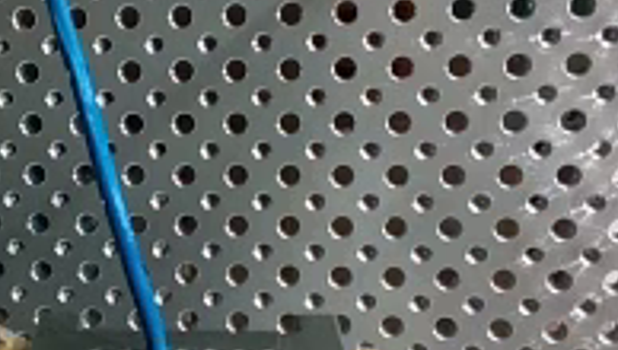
I need to know: is pixel <511, 167> over 170 millimetres from the camera? (yes/no)
yes
Along the viewing direction, how far away is pixel <170, 84>?
360 millimetres
Does pixel <444, 319> lie beyond 200 millimetres of the camera? (yes/no)
yes
How far into the scene is pixel <253, 33>, counting from the camera?
356 millimetres
If I'm looking through this camera, how far away is pixel <444, 157>?
365 millimetres
Report the depth value at pixel <164, 147>.
370 millimetres
